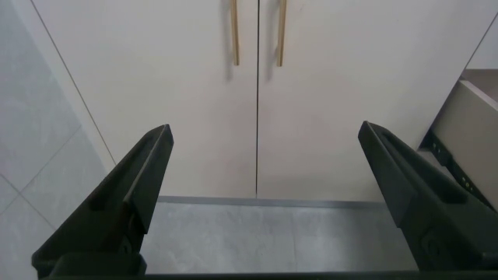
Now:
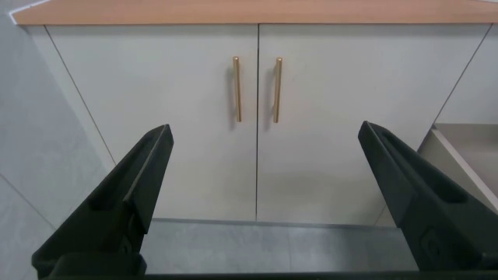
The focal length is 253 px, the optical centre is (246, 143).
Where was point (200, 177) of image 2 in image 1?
[193, 143]
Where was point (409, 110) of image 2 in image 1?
[435, 54]
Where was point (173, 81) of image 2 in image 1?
[158, 14]
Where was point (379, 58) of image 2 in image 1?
out of view
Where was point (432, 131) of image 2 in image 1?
[460, 82]
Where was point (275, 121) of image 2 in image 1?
[279, 65]
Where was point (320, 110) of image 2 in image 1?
[331, 54]
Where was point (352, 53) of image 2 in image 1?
out of view
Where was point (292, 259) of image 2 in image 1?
[296, 241]
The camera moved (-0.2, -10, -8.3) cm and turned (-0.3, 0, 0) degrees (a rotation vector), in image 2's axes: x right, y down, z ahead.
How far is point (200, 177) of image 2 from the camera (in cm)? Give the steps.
In image 1: (193, 143)
Lens distortion: small
With the camera's turn undone = (193, 143) rotated by (0.3, 0, 0) degrees = (193, 142)
Disparity in y = 142 − 177 = -35 px
Pixels from centre = 142 − 143 = -1 px
Depth = (focal length × move down − pixels from centre × move ahead) / disparity = (253 × (-10) − (-1) × (-8.3)) / (-35) = (-2530 − 8.3) / (-35) = -2538.3 / (-35) = 72.5 cm
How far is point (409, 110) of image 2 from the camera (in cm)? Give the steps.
In image 1: (435, 54)
Lens distortion: too large to triangulate
Depth ≈ 55.2 cm
